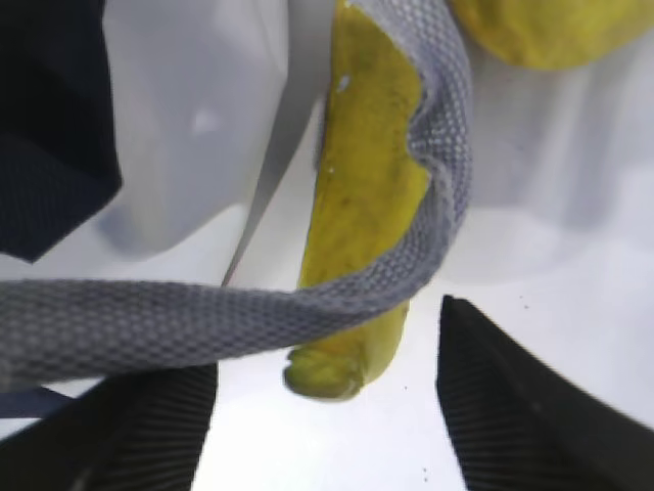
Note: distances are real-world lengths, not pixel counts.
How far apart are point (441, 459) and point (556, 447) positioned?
0.14 metres

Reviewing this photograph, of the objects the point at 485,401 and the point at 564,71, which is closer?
the point at 485,401

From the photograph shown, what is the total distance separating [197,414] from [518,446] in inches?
2.48

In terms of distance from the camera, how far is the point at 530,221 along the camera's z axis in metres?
0.18

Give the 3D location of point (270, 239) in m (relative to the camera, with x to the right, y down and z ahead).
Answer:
(-0.025, 0.005, 0.212)

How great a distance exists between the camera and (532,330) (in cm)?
17.8

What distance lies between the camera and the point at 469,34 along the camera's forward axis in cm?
18.7

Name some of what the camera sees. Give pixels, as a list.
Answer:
- banana (360, 205)

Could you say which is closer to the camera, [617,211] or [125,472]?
[125,472]

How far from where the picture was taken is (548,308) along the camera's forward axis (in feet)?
0.58

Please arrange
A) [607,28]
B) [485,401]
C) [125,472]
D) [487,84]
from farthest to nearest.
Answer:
[487,84] > [607,28] > [485,401] > [125,472]

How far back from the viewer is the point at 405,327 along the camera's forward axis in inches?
7.58

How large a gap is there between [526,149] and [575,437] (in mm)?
132

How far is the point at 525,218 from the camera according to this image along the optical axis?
0.18m

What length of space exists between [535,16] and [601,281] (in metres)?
0.09

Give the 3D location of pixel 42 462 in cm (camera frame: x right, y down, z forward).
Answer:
(-3.5, 2.8, 6.1)

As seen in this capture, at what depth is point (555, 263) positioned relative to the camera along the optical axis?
17.6 centimetres

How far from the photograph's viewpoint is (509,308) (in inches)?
7.11
